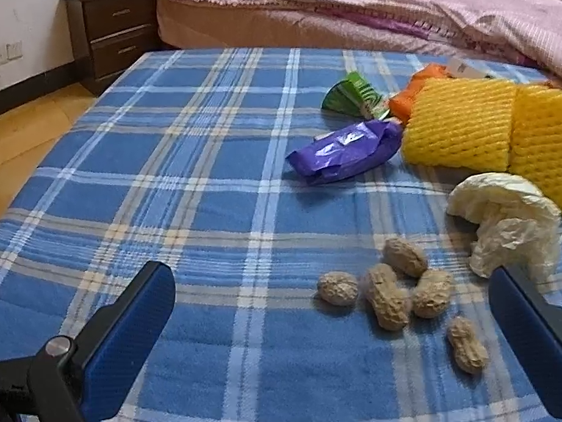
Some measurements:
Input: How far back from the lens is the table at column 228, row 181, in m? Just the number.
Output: 0.233
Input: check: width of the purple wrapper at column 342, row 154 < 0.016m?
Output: no
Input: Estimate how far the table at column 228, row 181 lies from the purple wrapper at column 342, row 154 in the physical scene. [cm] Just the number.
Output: 7.4
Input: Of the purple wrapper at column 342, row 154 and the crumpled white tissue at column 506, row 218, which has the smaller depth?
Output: crumpled white tissue
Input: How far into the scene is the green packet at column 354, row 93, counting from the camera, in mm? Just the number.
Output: 302
